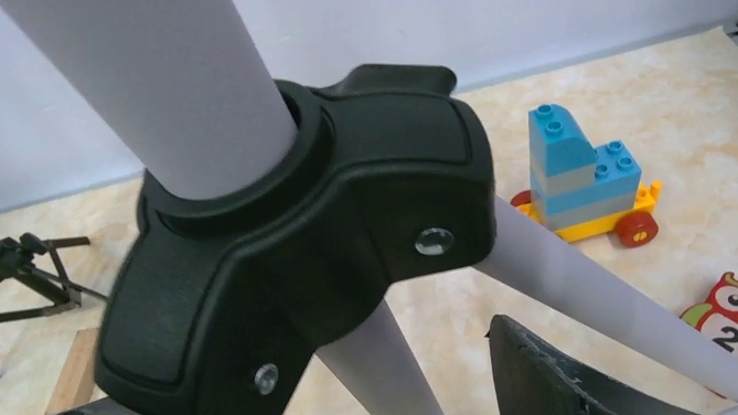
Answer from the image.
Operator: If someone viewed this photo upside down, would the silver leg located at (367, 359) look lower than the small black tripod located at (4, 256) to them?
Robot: no
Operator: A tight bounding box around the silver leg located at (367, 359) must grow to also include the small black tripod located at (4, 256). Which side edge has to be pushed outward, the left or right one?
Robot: left
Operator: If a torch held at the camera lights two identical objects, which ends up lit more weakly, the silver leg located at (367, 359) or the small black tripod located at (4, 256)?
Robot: the small black tripod
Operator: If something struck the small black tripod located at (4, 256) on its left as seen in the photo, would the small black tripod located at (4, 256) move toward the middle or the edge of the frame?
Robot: the middle
